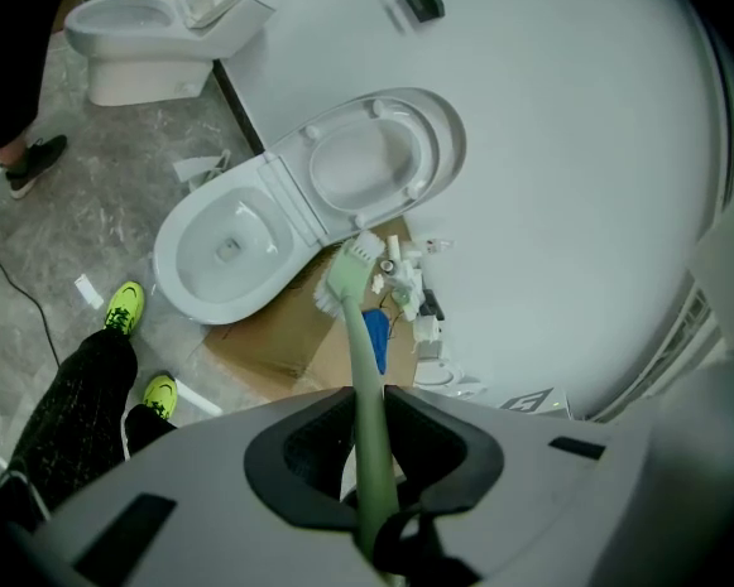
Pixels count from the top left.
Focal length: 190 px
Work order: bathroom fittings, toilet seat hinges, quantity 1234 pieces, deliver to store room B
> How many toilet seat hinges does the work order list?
The work order lists 1234 pieces.
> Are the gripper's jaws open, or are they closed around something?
The jaws are closed around something.
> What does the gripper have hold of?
A pale green brush handle
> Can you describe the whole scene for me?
A gripper is pointing a pale green brush toward a white toilet with its lid raised, set on a grey floor. A cardboard box with assorted small items sits beside the toilet, and another toilet stands nearby. Two people are partly in view, one of them wearing bright yellow-green shoes.
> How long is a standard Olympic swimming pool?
A standard Olympic swimming pool is 50 metres long.
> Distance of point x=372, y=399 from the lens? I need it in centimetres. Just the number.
10.2
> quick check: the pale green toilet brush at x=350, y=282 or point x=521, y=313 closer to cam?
pale green toilet brush at x=350, y=282
